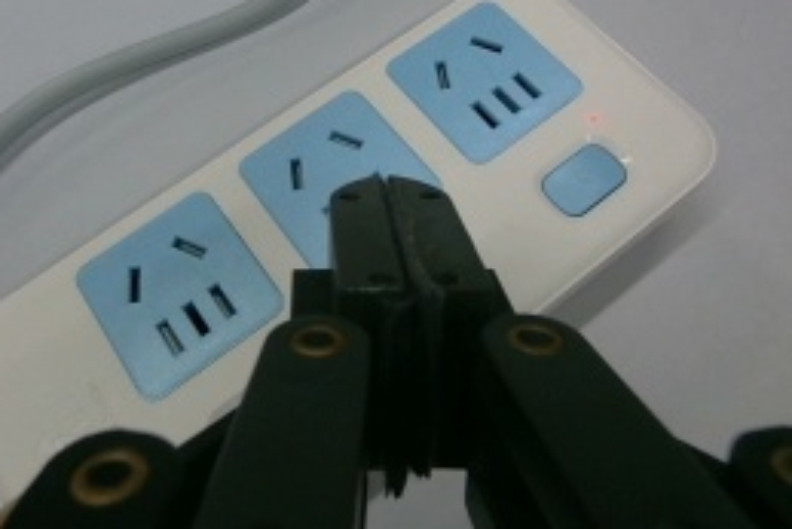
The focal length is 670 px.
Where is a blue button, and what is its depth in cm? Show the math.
Position in the image: (585, 178)
Edge pixels: (569, 160), (600, 201)
Apparent span = sqrt((600 - 569)**2 + (201 - 160)**2) = 51 px
Real span ~ 1.1 cm
Depth = focal length * real span / apparent span = 670 * 1.1 / 51 = 14.5 cm
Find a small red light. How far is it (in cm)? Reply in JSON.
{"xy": [594, 120], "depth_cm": 15.0}
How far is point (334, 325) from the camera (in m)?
0.074
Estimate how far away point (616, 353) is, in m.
0.157
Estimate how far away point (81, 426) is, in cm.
12.9
